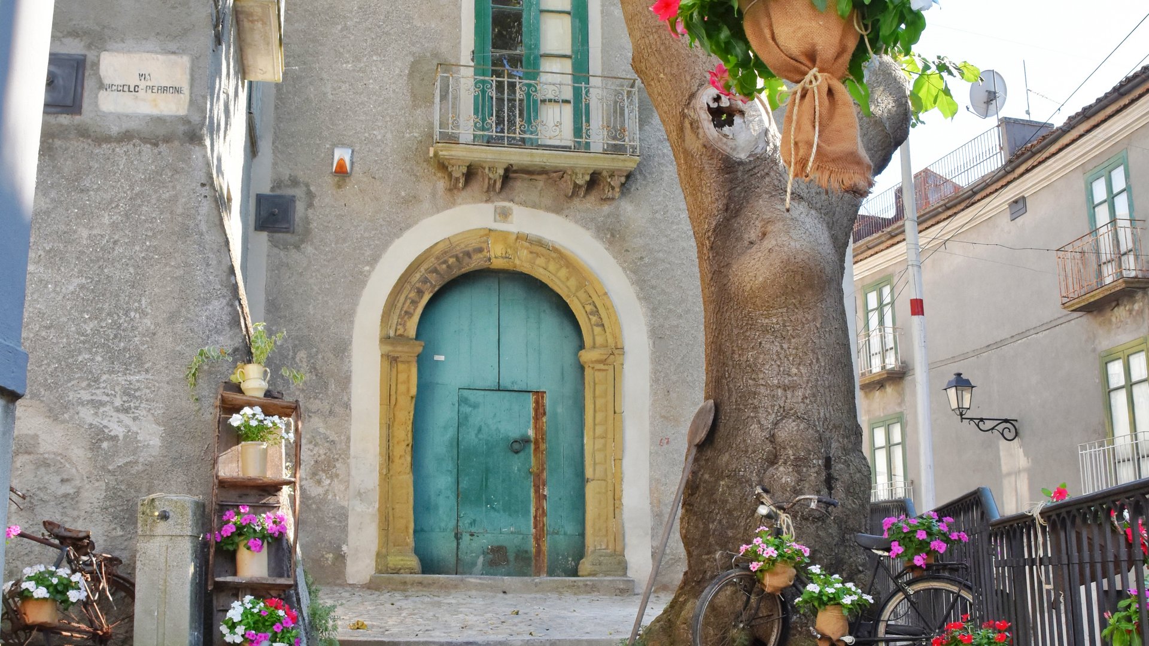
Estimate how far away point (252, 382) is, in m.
6.820
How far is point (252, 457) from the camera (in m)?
6.625
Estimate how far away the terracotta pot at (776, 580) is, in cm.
607.8
